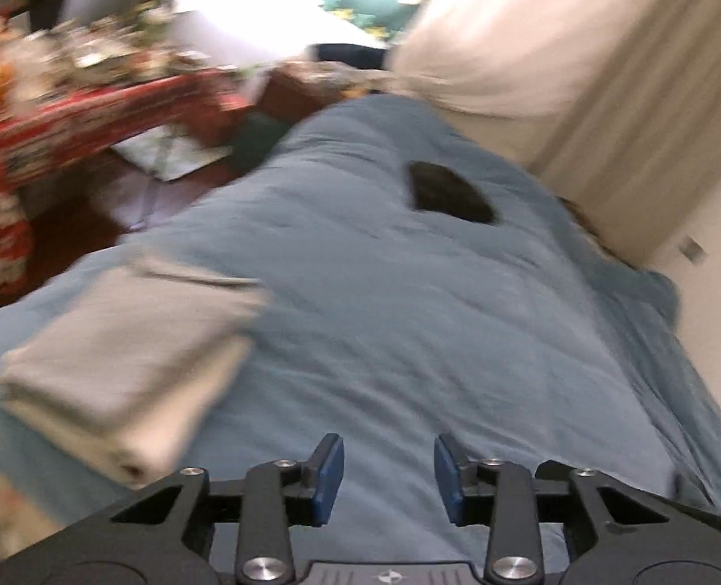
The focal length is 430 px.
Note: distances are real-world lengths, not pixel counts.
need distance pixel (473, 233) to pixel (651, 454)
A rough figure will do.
The estimated distance from pixel (651, 454) to pixel (473, 233) is 73 cm.
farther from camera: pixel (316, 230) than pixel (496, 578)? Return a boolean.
True
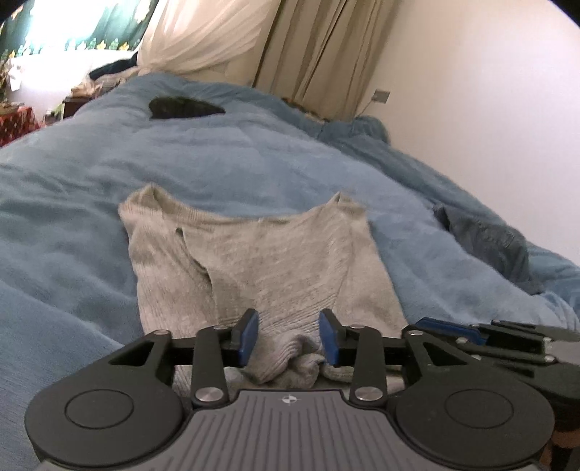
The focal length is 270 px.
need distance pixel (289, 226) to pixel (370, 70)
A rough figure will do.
The estimated distance from pixel (370, 70) to pixel (289, 226) is 200 cm.
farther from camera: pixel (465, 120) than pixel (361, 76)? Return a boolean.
False
